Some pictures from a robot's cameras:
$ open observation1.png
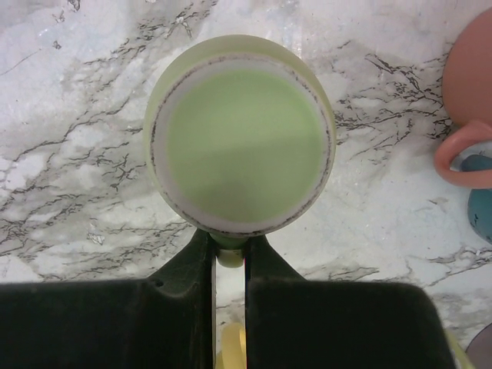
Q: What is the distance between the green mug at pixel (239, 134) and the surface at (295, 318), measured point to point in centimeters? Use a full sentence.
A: The green mug at pixel (239, 134) and the surface at (295, 318) sit about 6.8 cm from each other.
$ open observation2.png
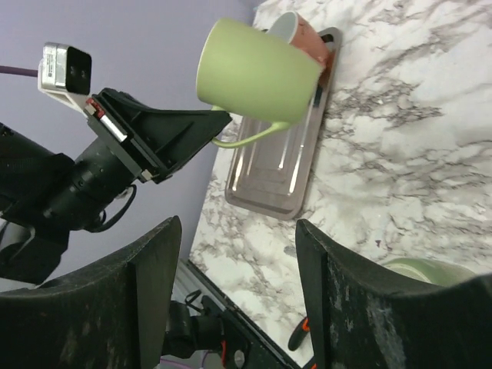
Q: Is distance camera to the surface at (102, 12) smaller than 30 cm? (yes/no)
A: no
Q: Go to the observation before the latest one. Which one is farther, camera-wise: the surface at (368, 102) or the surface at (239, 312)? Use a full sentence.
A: Of the surface at (368, 102) and the surface at (239, 312), the camera is farther from the surface at (239, 312).
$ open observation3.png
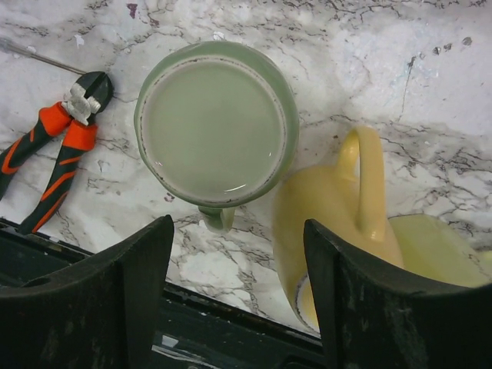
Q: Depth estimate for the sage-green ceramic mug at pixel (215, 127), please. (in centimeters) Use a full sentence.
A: Measured from the camera, the sage-green ceramic mug at pixel (215, 127) is 14.2 cm away.
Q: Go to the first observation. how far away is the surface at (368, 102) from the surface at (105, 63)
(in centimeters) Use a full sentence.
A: The surface at (105, 63) and the surface at (368, 102) sit about 16.1 cm from each other.
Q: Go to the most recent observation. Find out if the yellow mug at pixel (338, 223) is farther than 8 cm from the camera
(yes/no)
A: yes
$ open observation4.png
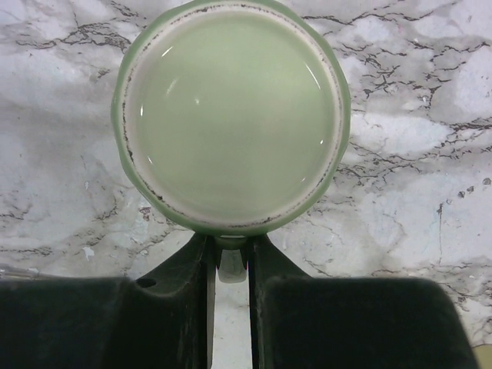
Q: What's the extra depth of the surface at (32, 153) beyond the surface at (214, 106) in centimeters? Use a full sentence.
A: Behind the surface at (214, 106), at a greater camera distance, sits the surface at (32, 153), by 8.7 cm.
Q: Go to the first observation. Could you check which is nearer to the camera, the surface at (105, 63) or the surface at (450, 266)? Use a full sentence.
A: Looking at the surface at (105, 63) and the surface at (450, 266), what sits nearer the lens is the surface at (105, 63).
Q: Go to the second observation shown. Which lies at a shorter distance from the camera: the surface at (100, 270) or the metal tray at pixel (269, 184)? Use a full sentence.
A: When the surface at (100, 270) and the metal tray at pixel (269, 184) are compared by distance to the camera, the closer is the surface at (100, 270).
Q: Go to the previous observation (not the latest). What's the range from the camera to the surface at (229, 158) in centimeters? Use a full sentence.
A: The depth of the surface at (229, 158) is 14.7 cm.
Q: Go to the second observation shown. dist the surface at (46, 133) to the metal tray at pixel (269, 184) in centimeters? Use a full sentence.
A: distance from the surface at (46, 133) to the metal tray at pixel (269, 184) is roughly 49.6 cm
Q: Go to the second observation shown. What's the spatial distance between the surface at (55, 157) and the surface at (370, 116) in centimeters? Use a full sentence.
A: The surface at (55, 157) and the surface at (370, 116) are 39.6 cm apart.
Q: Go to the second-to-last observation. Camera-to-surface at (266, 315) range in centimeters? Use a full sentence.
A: The surface at (266, 315) has a depth from the camera of 29.1 cm.
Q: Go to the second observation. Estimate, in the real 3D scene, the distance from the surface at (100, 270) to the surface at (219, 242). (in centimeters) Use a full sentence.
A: Between the surface at (100, 270) and the surface at (219, 242), the distance is 62.6 cm.
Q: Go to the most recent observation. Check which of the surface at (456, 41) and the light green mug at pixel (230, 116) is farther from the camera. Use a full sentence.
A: Between the surface at (456, 41) and the light green mug at pixel (230, 116), the more distant from the lens is the surface at (456, 41).
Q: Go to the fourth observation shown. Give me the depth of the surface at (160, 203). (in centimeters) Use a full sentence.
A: The distance from the camera to the surface at (160, 203) comes out to 9.6 cm.
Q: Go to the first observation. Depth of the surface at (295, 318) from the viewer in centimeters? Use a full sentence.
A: The surface at (295, 318) is at a depth of 3.2 cm.
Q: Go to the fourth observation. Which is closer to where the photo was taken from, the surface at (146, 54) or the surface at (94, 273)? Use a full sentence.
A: Looking at the surface at (146, 54) and the surface at (94, 273), what sits nearer the lens is the surface at (146, 54).
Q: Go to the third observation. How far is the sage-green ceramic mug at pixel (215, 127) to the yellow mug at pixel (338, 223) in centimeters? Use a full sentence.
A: The vector from the sage-green ceramic mug at pixel (215, 127) to the yellow mug at pixel (338, 223) has a length of 8.1 cm.
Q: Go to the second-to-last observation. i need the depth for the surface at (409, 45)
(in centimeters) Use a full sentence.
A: The camera is separated from the surface at (409, 45) by 20.0 cm.
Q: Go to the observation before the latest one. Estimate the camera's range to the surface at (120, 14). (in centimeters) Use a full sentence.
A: The range from the camera to the surface at (120, 14) is 20.6 cm.
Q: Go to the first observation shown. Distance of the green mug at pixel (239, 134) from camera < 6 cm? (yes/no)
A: no
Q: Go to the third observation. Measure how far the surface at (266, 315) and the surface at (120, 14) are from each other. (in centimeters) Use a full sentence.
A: In the real scene, the surface at (266, 315) and the surface at (120, 14) are separated by 28.0 cm, point to point.
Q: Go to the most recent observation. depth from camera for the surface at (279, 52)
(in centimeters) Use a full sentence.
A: From the lens, the surface at (279, 52) is about 9.0 cm away.
